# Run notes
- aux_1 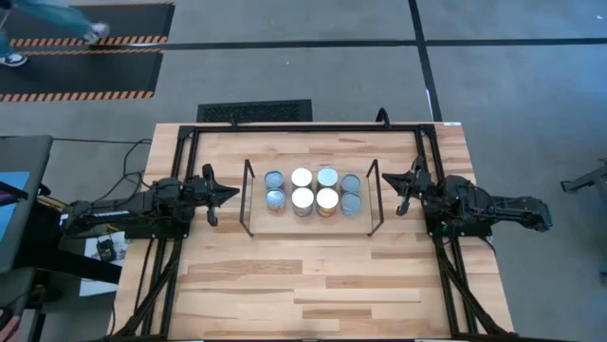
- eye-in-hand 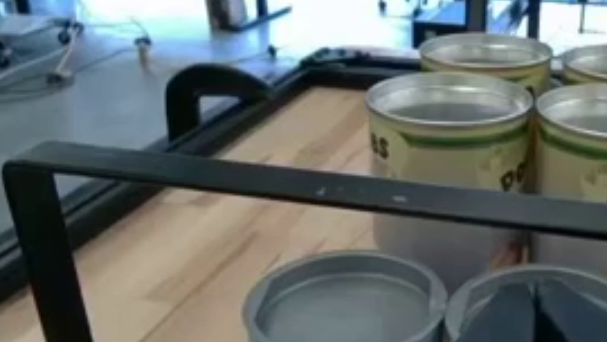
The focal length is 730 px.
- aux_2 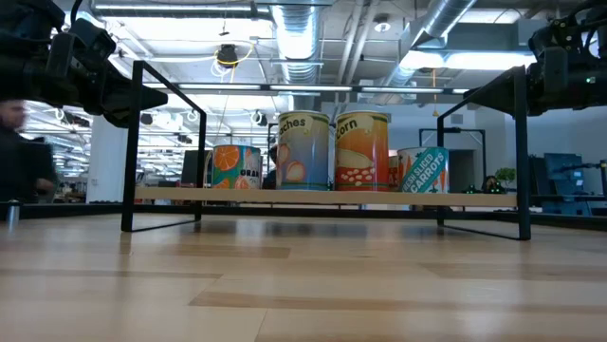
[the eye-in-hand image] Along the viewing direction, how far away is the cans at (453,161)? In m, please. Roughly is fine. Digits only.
0.3
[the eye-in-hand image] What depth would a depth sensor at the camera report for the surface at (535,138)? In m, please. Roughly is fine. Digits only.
0.3
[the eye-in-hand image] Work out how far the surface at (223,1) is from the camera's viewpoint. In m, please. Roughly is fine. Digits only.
4.6
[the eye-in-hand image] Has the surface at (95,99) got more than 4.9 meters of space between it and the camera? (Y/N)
N.
